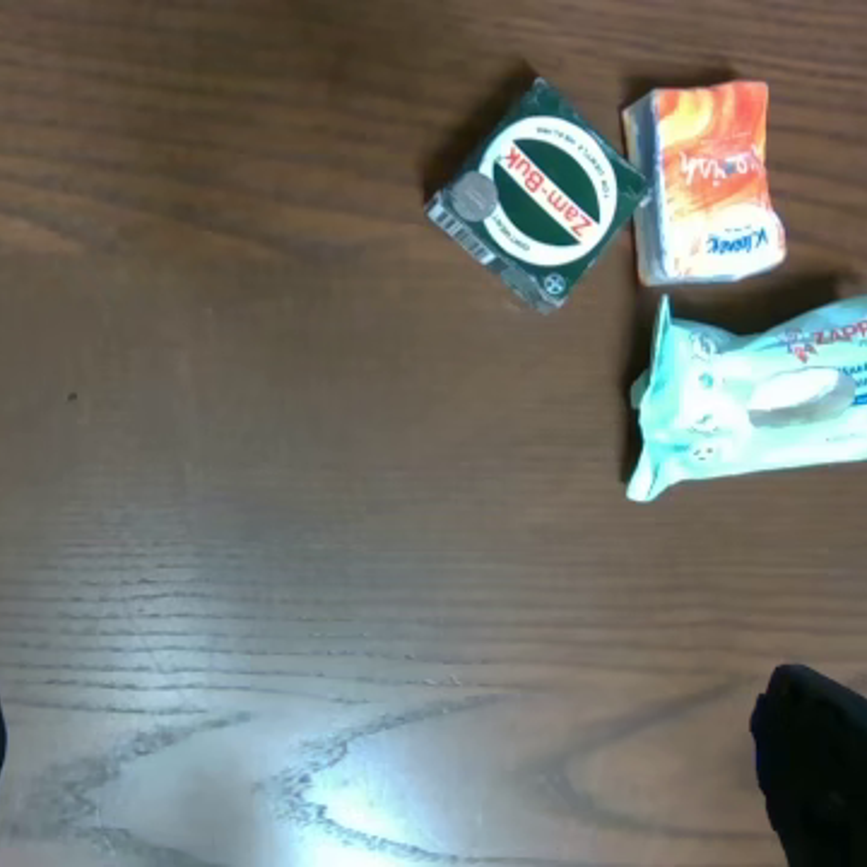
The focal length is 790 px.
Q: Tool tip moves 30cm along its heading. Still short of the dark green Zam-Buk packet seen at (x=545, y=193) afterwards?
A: No
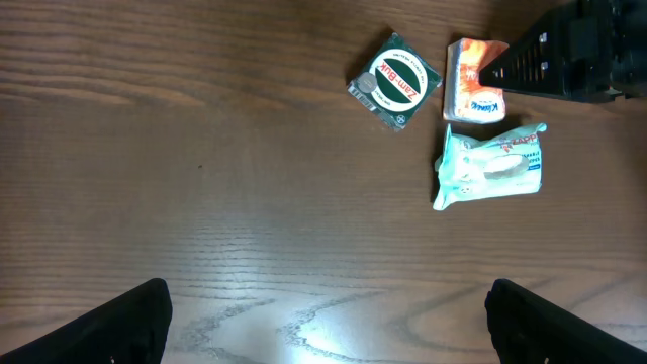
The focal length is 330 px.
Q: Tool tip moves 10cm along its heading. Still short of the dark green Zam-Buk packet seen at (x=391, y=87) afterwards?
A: Yes
